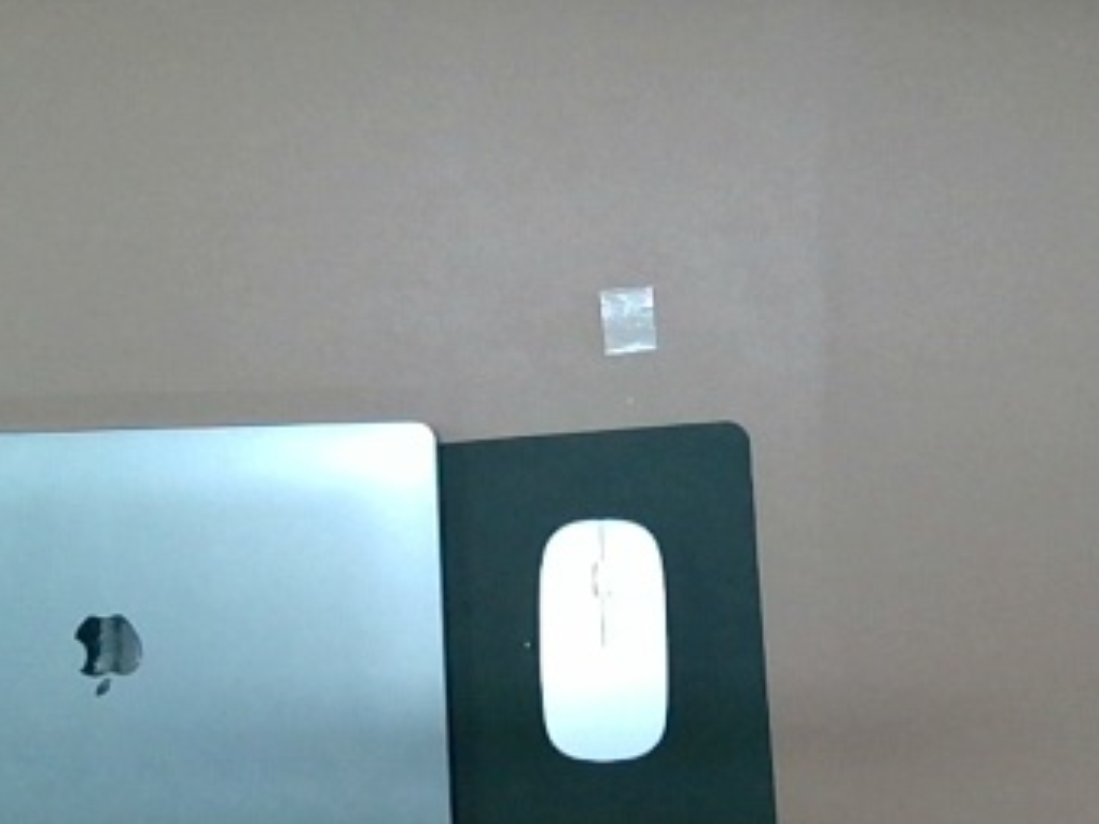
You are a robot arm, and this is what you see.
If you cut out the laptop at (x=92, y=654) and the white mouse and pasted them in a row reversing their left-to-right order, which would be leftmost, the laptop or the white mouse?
the white mouse
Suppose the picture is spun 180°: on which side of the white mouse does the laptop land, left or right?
right
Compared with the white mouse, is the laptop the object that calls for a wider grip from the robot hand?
yes
